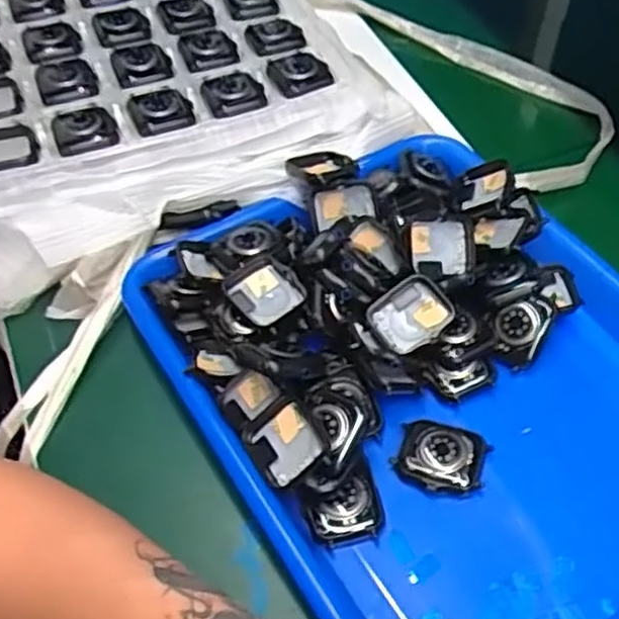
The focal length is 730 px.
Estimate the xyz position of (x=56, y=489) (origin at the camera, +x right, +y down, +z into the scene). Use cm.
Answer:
(-11.3, 8.1, 33.4)

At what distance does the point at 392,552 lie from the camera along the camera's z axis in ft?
1.16

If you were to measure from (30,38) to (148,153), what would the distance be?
0.519 ft

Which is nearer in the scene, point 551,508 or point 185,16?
point 551,508

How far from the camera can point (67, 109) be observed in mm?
507

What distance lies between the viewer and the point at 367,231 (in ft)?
1.50

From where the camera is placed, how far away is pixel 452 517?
1.191ft

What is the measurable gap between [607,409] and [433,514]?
0.12 m

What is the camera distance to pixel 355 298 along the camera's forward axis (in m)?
0.42

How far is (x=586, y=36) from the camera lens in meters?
1.08

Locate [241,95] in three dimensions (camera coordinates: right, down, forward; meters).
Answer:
(-0.044, -0.141, 0.509)

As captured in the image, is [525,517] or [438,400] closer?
[525,517]

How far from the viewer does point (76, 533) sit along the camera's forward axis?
30.3 cm

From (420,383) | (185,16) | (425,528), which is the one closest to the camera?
(425,528)

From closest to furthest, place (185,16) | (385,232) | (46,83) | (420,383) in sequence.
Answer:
(420,383), (385,232), (46,83), (185,16)

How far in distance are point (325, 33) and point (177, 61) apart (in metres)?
0.11

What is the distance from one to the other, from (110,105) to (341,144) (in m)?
0.15

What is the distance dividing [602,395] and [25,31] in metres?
0.48

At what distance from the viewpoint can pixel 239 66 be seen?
528 mm

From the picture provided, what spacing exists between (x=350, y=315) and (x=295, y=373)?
57 mm

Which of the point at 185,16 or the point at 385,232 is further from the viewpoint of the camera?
the point at 185,16

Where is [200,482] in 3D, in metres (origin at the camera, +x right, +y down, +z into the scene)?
(-0.057, 0.093, 0.390)

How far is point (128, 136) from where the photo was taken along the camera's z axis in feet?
1.61
